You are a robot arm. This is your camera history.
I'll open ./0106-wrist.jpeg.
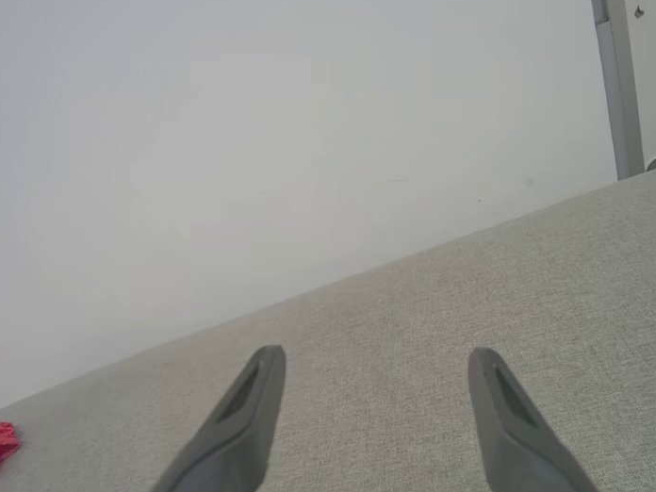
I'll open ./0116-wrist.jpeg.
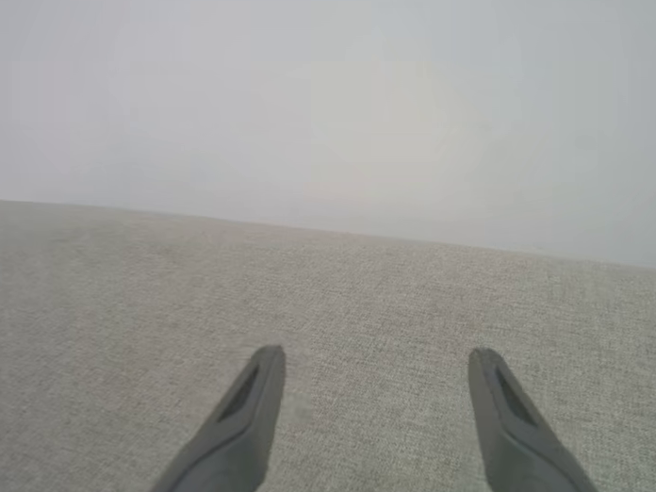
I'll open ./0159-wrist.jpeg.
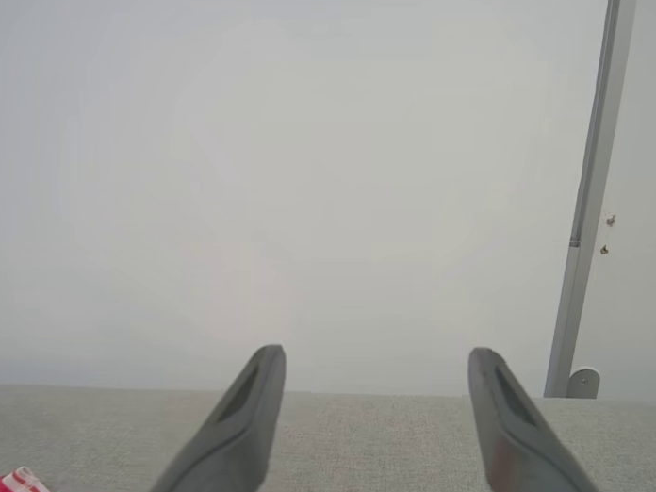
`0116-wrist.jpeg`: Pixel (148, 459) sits 17.0 cm from the camera.
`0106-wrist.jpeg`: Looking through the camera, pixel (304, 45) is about 51.0 cm away.
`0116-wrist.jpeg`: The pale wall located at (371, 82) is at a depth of 41.3 cm.
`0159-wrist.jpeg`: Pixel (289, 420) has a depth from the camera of 39.4 cm.
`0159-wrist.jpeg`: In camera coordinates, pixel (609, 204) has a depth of 54.8 cm.
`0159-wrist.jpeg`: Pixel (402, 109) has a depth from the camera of 49.9 cm.
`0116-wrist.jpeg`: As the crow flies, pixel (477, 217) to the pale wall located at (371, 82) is 15.6 cm.
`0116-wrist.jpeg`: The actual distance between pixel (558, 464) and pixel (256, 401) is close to 5.4 cm.
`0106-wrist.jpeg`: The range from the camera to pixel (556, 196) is 54.9 cm.
